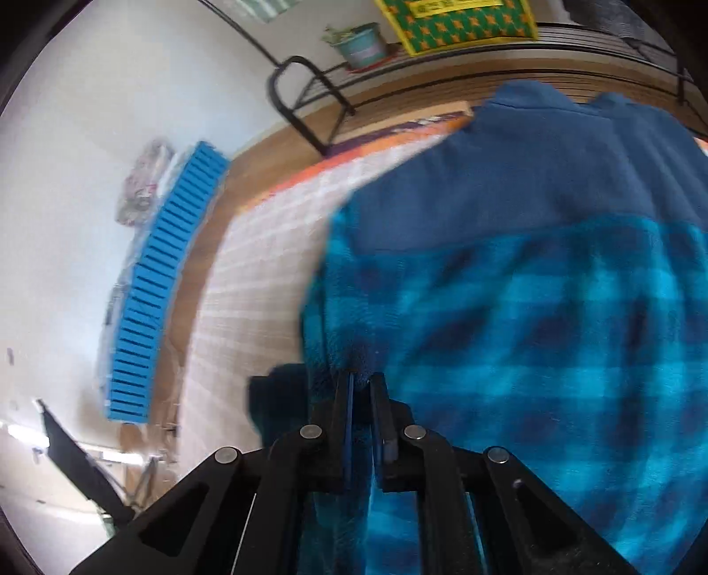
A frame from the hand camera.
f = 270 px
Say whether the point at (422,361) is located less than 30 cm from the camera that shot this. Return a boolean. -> True
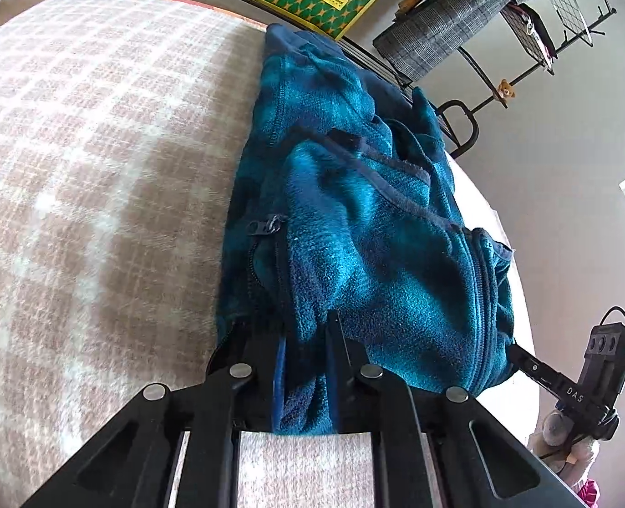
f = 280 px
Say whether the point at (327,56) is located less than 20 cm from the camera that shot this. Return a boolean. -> False
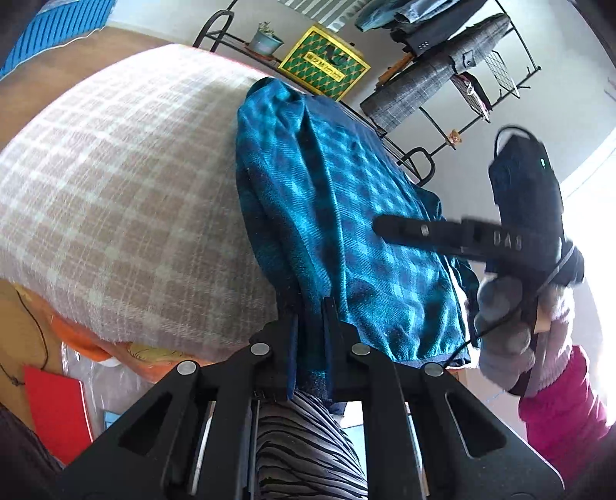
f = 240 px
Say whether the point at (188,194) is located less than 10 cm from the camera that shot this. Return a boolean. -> False
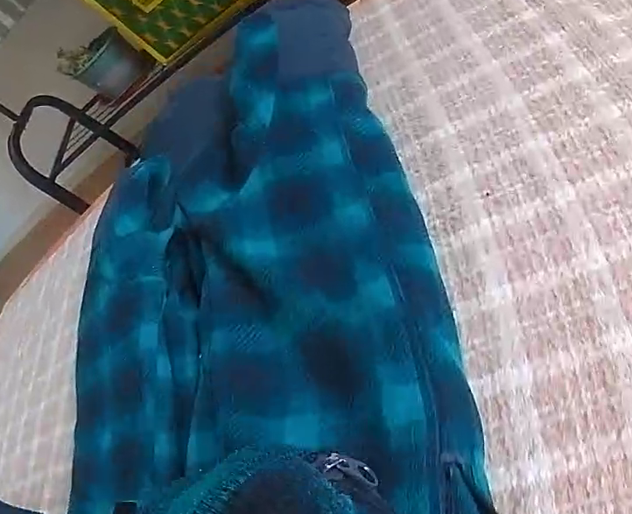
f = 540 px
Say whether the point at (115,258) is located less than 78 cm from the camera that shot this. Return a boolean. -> True
